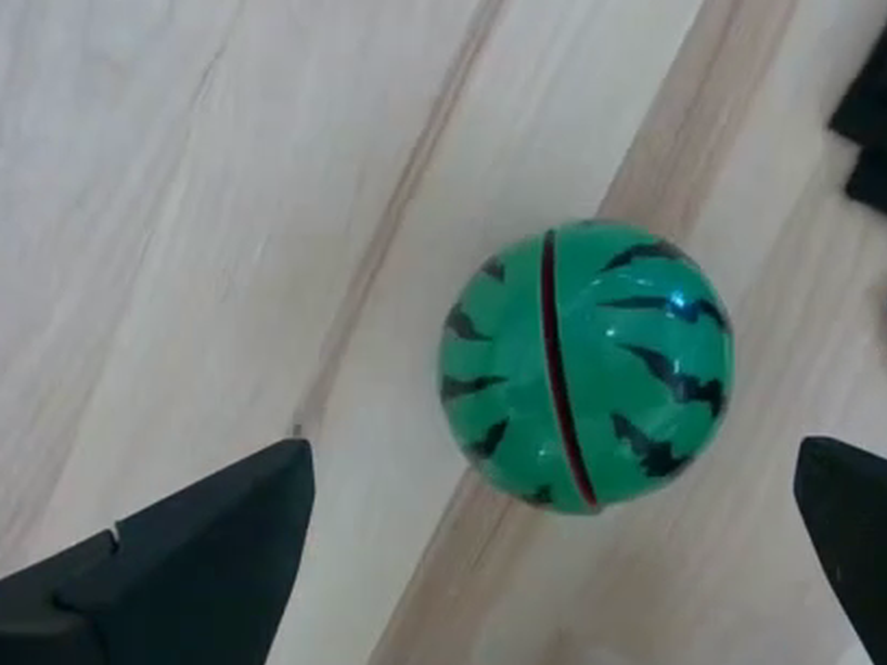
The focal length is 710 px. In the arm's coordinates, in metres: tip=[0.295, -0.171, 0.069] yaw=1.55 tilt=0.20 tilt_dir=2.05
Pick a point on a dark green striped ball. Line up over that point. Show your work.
Dark green striped ball: pixel (584, 369)
Where the gripper would land: (539, 438)
Offset right in the image ~ 0.008 m
Offset up in the image ~ 0.013 m
Image right, in the arm's axes = (cos(yaw), sin(yaw)) = (cos(1.55), sin(1.55)) = (0.021, 1.000)
Image up, in the arm's axes = (-sin(yaw), cos(yaw)) = (-1.000, 0.021)
Move = offset right * image right + offset up * image up = 0.008 * (0.021, 1.000) + 0.013 * (-1.000, 0.021) = (-0.013, 0.008) m
New position = tip + move = (0.295, -0.171) + (-0.013, 0.008) = (0.282, -0.163) m
Distance to move = sqrt((-0.013)**2 + 0.008**2) = 0.015 m
Lined up to begin with (within 0.02 m)? 0.015 < 0.02, so yes
